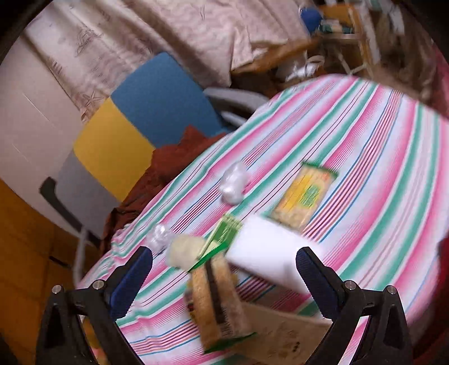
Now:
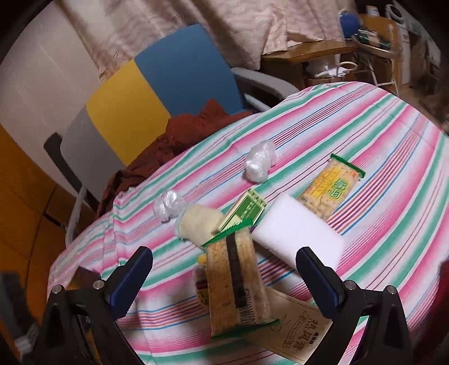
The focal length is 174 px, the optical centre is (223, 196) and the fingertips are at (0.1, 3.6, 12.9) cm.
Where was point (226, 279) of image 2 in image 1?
[207, 299]
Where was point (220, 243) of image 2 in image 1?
[200, 269]
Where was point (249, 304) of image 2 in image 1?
[227, 320]
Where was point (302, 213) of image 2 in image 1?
[271, 230]
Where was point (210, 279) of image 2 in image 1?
[195, 301]
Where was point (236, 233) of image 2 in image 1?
[212, 258]
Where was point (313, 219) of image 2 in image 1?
[284, 234]
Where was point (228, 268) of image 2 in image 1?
[208, 290]
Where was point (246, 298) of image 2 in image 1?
[224, 315]
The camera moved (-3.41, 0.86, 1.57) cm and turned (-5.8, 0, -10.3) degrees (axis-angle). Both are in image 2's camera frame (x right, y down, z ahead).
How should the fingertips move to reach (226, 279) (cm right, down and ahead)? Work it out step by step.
In image 1: (207, 299)
Lens distortion: too large to triangulate
Depth by eye ≈ 13.7 cm
Right of the camera ≈ 0.3 cm
Down from the camera ≈ 7.0 cm
Offset = (right, down, depth) − fingertips = (0.3, 7.0, 13.7) − (0.1, 3.6, 12.9) = (0.2, 3.4, 0.8) cm
If I closed now, would that point be between the fingertips? no
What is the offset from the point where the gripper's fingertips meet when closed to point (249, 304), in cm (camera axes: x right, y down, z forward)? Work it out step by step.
In image 1: (227, 320)
Lens distortion: too large to triangulate
Depth by eye ≈ 11.3 cm
Right of the camera ≈ 2.0 cm
Down from the camera ≈ 8.2 cm
Offset = (right, down, depth) − fingertips = (2.0, 8.2, 11.3) − (0.1, 3.6, 12.9) = (1.9, 4.6, -1.6) cm
If I closed now, would that point be between the fingertips? no
